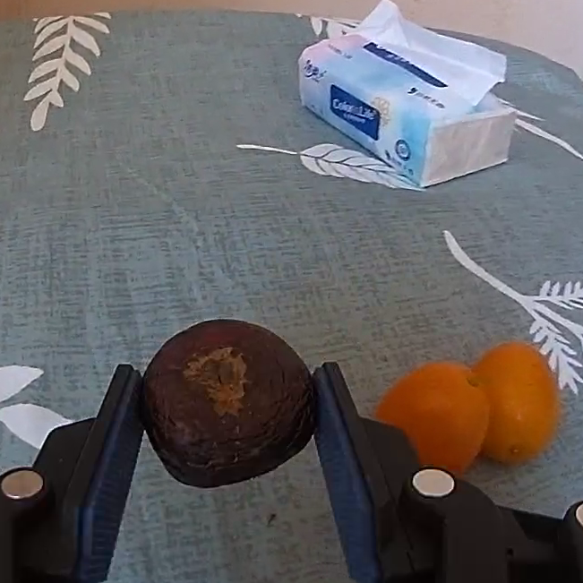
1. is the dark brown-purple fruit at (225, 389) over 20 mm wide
yes
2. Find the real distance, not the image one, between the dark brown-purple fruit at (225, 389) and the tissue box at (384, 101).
approximately 244 mm
